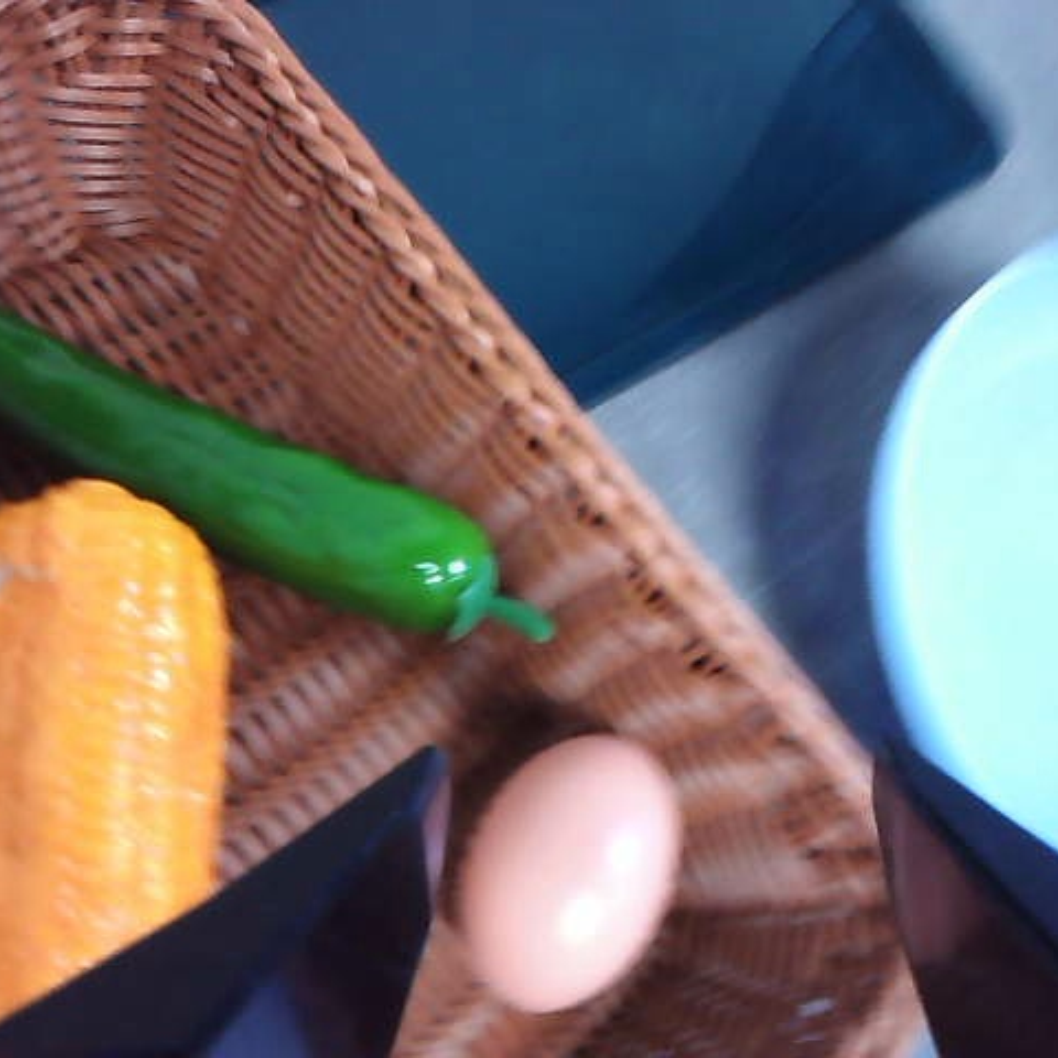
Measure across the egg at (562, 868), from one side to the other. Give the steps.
Real size ≈ 4.4 cm
Edges: (477, 826), (660, 918)
Apparent size = sqrt((660 - 477)^2 + (918 - 826)^2) = 205 px
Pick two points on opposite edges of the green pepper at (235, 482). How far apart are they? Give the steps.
Real size ≈ 2.7 cm
Edges: (209, 539), (259, 431)
Apparent size = sqrt((259 - 209)^2 + (539 - 431)^2) = 119 px
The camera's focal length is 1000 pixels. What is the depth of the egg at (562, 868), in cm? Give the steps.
Depth = focal length * real size / apparent size = 1000 * 4.4 / 205 = 21.5 cm
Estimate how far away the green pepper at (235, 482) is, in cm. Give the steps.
Depth = focal length * real size / apparent size = 1000 * 2.7 / 119 = 22.7 cm
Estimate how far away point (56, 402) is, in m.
0.216
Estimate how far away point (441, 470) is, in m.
0.243
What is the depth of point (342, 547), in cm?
22.1
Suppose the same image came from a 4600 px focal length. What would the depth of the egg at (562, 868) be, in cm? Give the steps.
Depth = focal length * real size / apparent size = 4600 * 4.4 / 205 = 98.7 cm
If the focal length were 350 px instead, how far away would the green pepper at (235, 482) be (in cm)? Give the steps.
Depth = focal length * real size / apparent size = 350 * 2.7 / 119 = 7.9 cm
